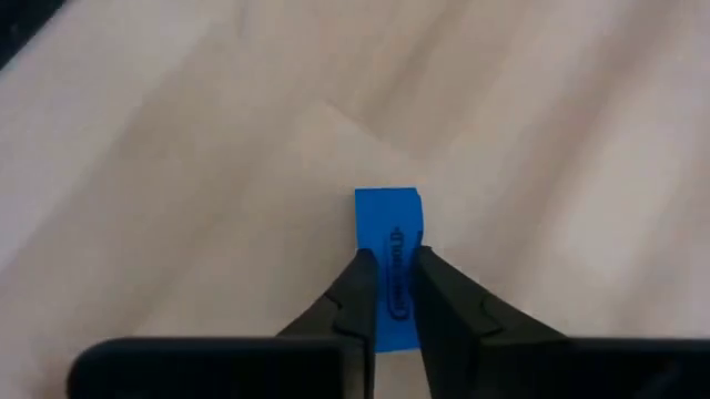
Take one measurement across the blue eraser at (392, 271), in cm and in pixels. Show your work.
True size ≈ 4.6 cm
Edge pixels: (388, 188), (396, 350)
Apparent size = sqrt((396 - 388)^2 + (350 - 188)^2) = 162 px
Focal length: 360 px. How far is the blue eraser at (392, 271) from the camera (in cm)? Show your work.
Distance from the camera = focal length * true size / apparent size = 360 * 4.6 / 162 = 10.2 cm
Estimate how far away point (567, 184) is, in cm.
13.0
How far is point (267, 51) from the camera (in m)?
0.13
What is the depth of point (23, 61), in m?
0.12
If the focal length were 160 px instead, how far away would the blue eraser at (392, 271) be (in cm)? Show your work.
Distance from the camera = focal length * true size / apparent size = 160 * 4.6 / 162 = 4.5 cm
